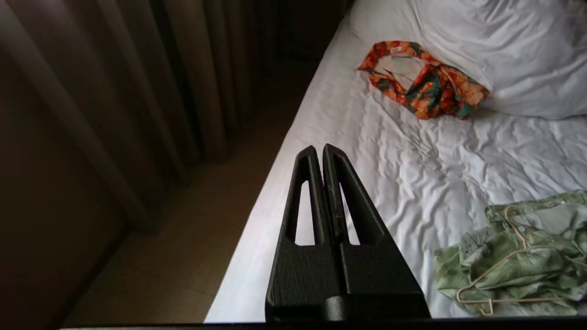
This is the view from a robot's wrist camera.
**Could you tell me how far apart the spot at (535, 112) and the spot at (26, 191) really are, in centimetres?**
about 158 cm

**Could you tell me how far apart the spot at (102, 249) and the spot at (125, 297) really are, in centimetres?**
about 21 cm

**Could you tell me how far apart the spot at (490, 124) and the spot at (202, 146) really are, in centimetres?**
about 124 cm

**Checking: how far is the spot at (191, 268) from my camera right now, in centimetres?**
about 121 cm

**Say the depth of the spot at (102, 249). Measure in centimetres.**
about 114 cm

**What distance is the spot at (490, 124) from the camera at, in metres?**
about 0.99 m

